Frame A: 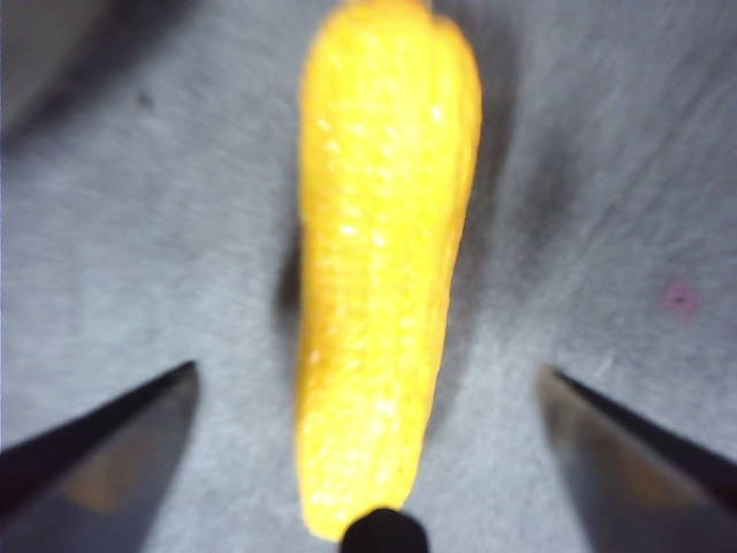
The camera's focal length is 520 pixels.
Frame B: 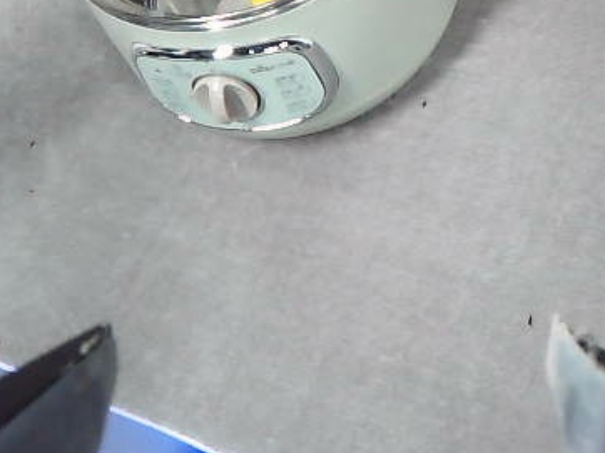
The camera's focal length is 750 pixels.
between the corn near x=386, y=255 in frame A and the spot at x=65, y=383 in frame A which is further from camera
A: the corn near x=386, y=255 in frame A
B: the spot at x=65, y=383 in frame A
B
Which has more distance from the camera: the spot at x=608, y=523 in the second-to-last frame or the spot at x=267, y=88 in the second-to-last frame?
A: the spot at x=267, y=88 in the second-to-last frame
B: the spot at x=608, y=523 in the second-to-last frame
A
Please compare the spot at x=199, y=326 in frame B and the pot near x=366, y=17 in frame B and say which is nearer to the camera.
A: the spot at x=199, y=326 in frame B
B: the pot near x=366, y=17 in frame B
B
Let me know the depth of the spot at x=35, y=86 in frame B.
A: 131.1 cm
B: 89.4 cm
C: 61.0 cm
C
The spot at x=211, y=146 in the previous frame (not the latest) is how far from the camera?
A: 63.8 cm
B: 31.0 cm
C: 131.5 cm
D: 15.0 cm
D
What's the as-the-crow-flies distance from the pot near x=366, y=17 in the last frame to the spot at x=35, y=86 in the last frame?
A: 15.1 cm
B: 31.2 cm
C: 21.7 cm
B
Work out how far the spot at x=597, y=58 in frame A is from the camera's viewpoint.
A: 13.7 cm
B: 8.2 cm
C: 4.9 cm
A
